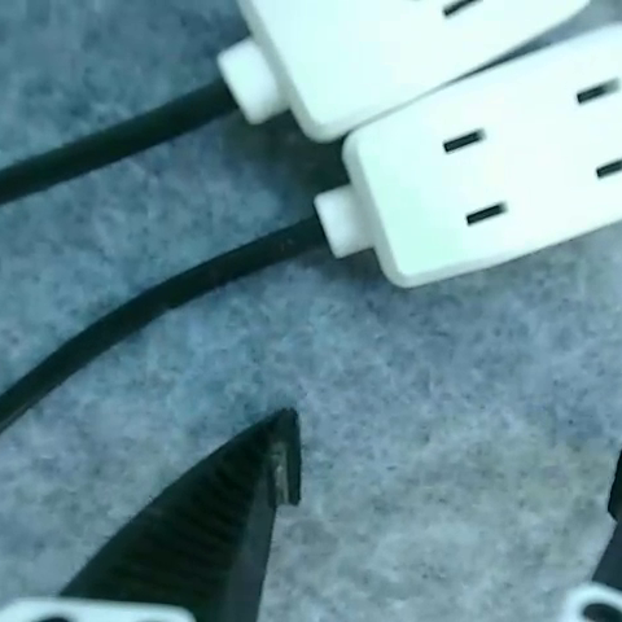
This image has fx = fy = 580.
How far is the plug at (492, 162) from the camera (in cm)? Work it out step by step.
True size ≈ 2.8 cm
Edges: (463, 82), (526, 253)
Size in the image = √((526 - 463)² + (253 - 82)²) = 182 px
Distance from the camera = focal length · true size / size in the image = 580 · 2.8 / 182 = 8.9 cm
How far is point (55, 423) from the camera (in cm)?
11.2
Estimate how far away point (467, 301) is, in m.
0.112
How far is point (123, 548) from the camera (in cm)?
8.3
